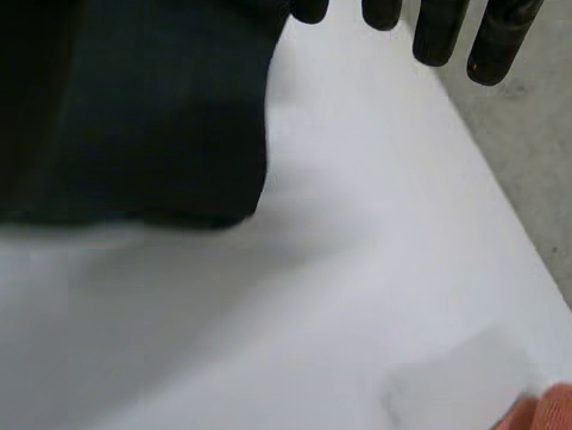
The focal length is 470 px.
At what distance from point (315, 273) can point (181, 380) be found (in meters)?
0.105

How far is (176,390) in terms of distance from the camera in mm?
192

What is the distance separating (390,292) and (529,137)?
355 mm

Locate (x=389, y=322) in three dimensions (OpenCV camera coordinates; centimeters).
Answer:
(6.5, 6.7, 29.9)

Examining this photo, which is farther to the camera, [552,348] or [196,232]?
[552,348]

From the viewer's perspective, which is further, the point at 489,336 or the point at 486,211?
the point at 486,211

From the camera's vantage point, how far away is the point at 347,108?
39.0 cm

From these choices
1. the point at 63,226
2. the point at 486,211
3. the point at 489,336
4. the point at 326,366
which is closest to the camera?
the point at 63,226

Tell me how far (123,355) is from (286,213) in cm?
12.7

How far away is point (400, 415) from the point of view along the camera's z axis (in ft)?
0.878

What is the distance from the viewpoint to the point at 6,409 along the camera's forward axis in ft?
0.501

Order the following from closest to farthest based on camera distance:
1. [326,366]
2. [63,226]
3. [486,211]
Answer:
[63,226] → [326,366] → [486,211]

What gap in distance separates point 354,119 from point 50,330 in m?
0.288

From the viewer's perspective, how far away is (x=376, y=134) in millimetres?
403

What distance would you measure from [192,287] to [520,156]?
0.487 metres

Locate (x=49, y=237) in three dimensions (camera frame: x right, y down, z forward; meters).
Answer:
(-0.092, 0.009, 0.183)

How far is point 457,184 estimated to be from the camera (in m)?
0.482

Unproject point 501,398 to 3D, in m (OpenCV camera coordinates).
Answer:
(0.158, 0.134, 0.347)

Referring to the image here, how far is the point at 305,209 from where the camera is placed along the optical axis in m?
0.293

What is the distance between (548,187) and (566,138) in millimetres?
60

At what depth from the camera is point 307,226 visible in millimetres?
288

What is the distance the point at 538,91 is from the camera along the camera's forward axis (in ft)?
1.761
